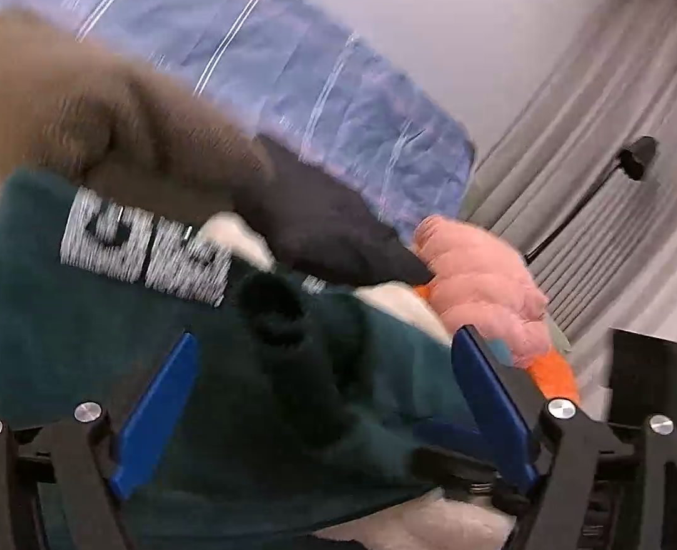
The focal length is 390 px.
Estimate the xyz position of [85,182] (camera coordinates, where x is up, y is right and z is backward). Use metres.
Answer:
(0.053, -0.156, -0.194)

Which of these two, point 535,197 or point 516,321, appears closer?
point 516,321

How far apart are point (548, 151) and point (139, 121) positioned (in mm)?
1588

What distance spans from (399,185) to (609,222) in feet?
2.57

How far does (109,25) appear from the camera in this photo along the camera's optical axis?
0.58 m

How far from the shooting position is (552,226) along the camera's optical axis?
129.9 cm

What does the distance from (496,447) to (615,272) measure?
131.0 cm

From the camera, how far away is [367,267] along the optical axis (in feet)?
1.41

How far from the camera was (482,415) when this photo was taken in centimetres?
9.6

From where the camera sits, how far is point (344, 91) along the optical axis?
98.0 cm

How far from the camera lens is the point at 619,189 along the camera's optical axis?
108.5cm

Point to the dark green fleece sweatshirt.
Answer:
(95, 362)

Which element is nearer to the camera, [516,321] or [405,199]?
[516,321]

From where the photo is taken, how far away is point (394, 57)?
1.14 metres

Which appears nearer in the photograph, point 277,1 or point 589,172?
point 277,1

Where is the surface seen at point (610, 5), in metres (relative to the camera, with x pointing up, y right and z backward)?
(1.278, 1.393, -1.176)

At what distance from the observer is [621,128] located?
3.654ft

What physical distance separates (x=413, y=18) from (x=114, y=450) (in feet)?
4.52
